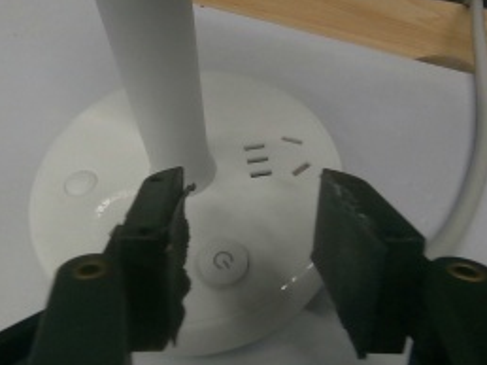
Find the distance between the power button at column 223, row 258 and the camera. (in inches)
I'd say 5 inches.
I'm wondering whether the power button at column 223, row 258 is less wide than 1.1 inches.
yes
